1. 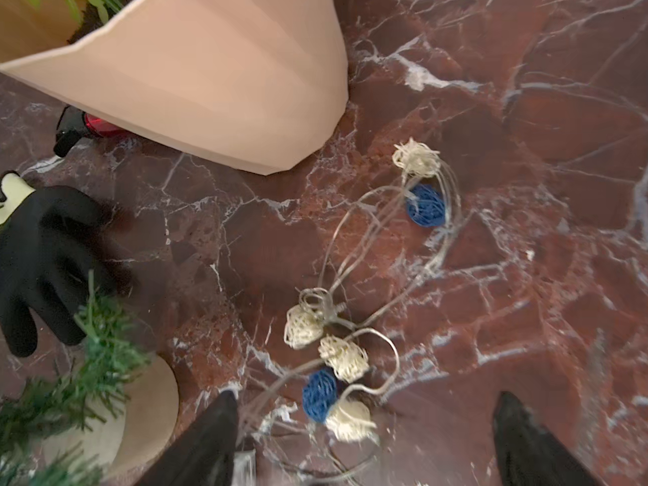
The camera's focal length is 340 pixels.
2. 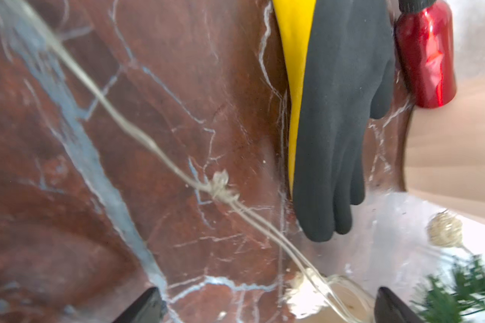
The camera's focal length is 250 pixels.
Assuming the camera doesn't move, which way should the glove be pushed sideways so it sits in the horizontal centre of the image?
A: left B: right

A

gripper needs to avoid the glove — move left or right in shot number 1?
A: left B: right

B

